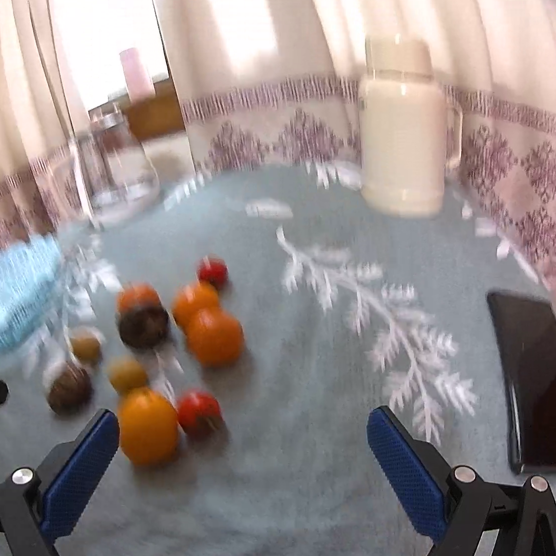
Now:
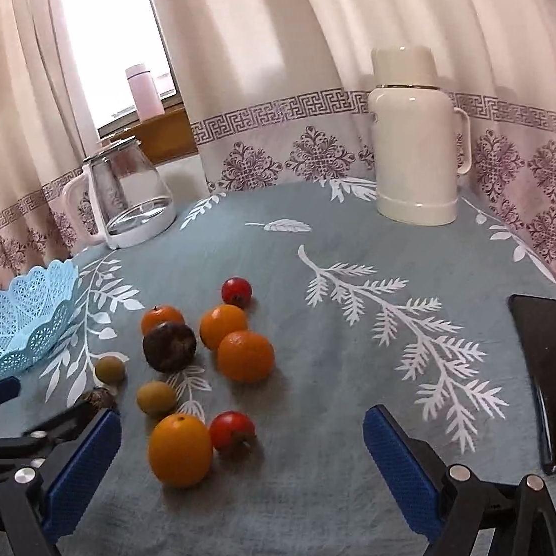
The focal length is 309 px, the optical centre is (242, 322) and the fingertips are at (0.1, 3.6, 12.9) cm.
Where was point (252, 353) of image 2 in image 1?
[222, 333]
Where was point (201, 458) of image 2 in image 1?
[168, 437]
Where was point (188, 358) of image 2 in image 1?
[160, 337]
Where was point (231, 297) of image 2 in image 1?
[206, 277]
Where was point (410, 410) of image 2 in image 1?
[378, 399]
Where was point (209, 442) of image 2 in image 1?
[176, 421]
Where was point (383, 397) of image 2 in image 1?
[350, 384]
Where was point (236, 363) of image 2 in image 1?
[205, 343]
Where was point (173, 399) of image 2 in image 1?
[143, 376]
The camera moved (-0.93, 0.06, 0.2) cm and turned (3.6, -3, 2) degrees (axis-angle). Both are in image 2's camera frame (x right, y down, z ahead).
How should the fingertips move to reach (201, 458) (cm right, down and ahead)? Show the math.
In image 1: (168, 437)
Lens distortion: too large to triangulate
Estimated depth ≈ 15.4 cm
Right of the camera ≈ -2.2 cm
Down from the camera ≈ 7.4 cm
From the fingertips = (right, down, depth) − fingertips = (-2.2, 7.4, 15.4) − (0.1, 3.6, 12.9) = (-2.3, 3.8, 2.5) cm
If I closed now, would that point be between the fingertips? no
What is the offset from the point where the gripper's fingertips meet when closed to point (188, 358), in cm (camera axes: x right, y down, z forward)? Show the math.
In image 1: (160, 337)
Lens distortion: too large to triangulate
Estimated depth ≈ 23.9 cm
Right of the camera ≈ -4.3 cm
Down from the camera ≈ 2.9 cm
From the fingertips = (right, down, depth) − fingertips = (-4.3, 2.9, 23.9) − (0.1, 3.6, 12.9) = (-4.4, -0.7, 11.0) cm
If I closed now, would that point be between the fingertips? no
